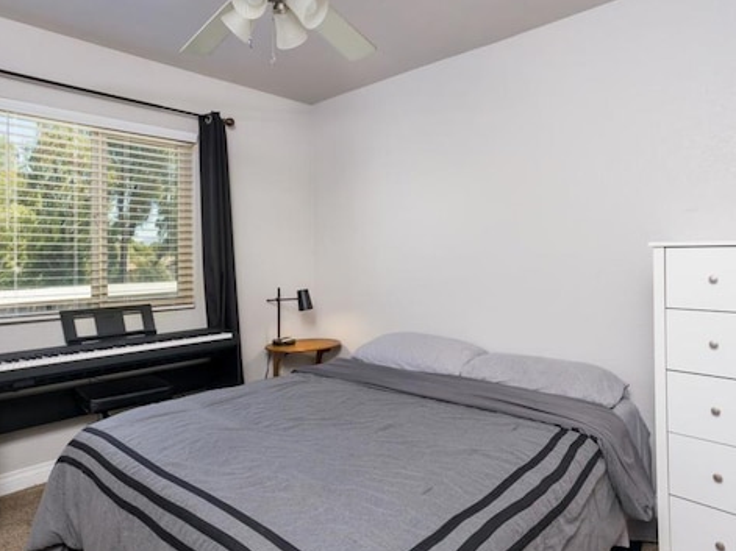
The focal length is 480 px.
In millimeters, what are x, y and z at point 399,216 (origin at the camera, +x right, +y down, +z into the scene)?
(213, -433, 3493)

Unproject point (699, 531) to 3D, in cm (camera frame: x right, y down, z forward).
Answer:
(124, 97, 201)

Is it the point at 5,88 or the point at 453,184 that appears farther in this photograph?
the point at 453,184

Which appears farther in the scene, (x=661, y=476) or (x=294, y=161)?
(x=294, y=161)

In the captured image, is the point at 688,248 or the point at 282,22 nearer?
the point at 282,22

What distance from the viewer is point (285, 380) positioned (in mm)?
2632

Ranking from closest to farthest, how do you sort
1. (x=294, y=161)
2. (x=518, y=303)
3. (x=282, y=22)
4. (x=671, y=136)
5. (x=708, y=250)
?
(x=282, y=22) < (x=708, y=250) < (x=671, y=136) < (x=518, y=303) < (x=294, y=161)

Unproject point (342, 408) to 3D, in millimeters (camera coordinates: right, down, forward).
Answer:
(-121, 594, 2202)

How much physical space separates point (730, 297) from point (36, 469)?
344 cm

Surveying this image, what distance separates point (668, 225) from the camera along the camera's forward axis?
8.00ft

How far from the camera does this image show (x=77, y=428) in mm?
2806

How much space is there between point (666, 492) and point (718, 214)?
1.22 meters

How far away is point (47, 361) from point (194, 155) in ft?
5.54

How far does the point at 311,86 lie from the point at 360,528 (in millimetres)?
3160

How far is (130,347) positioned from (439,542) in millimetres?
2066

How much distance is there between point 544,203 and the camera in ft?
9.29

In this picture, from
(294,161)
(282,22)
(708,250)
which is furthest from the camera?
(294,161)

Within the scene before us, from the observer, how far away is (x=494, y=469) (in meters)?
1.62

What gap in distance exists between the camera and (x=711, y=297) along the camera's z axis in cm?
197

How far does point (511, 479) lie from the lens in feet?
5.19

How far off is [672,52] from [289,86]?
238cm

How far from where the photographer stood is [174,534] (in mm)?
1298

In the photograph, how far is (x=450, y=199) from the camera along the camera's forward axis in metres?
3.22
